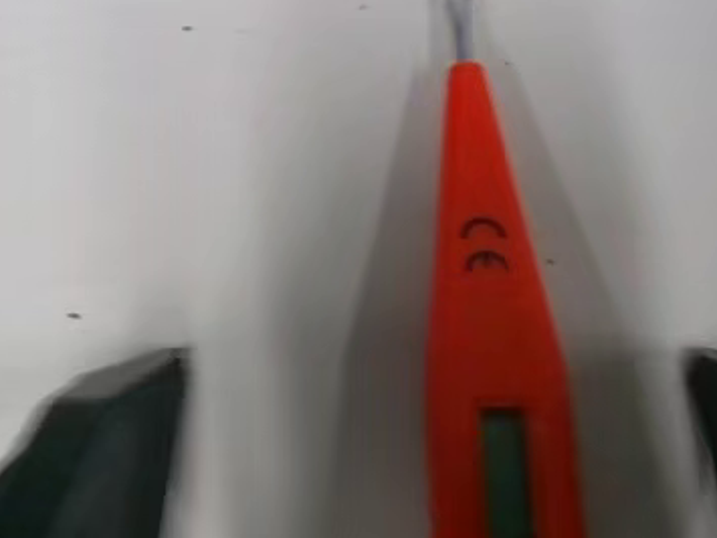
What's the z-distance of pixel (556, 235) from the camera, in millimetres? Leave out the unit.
105
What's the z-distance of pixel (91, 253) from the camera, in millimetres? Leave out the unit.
107
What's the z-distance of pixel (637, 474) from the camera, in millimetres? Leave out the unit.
97
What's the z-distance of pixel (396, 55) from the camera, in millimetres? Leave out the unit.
115
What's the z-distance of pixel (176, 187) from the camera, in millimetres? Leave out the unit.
109
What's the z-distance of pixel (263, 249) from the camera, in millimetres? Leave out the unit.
106
